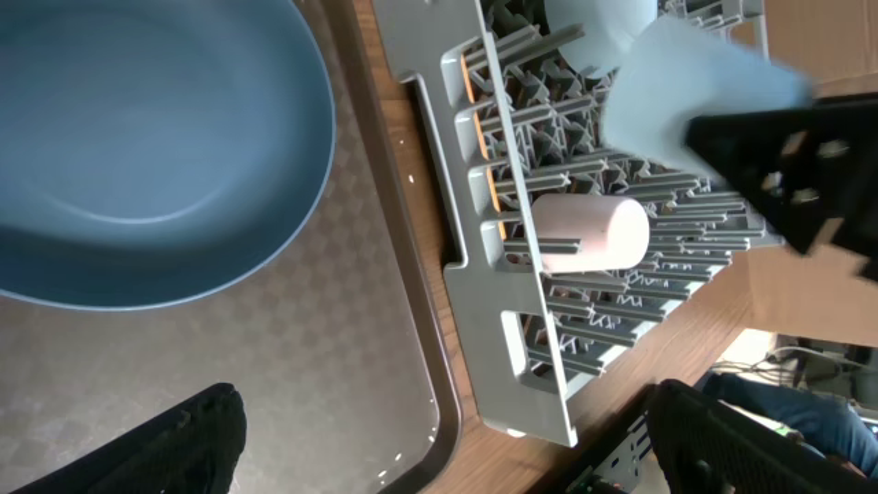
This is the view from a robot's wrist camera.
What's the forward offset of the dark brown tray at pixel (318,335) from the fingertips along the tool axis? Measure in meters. 0.182 meters.
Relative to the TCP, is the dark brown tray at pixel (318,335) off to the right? No.
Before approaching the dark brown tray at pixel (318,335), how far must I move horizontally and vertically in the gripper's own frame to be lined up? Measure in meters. Left: 0.086 meters; down: 0.120 meters.
